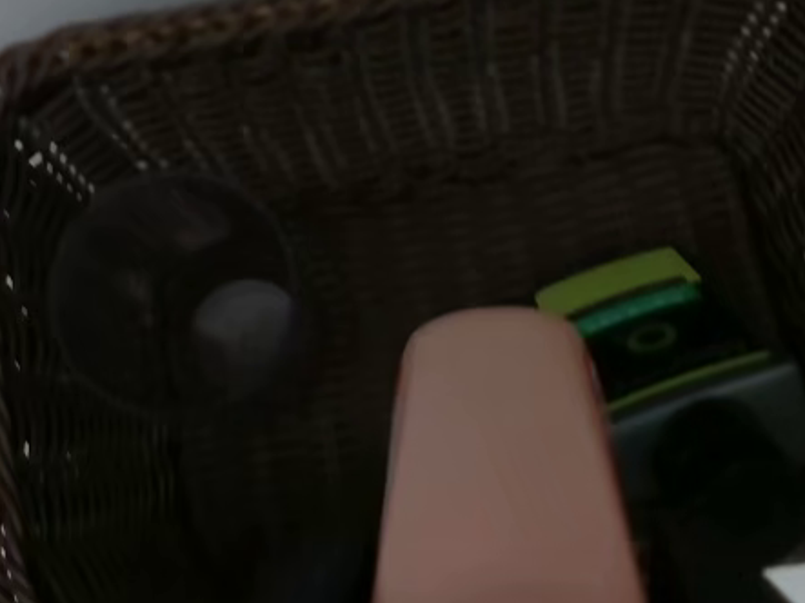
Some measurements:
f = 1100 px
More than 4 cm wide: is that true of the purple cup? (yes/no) Yes.
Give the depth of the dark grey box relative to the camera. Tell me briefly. The estimated depth of the dark grey box from the camera is 35.2 cm.
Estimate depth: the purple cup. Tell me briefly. The depth of the purple cup is 44.3 cm.
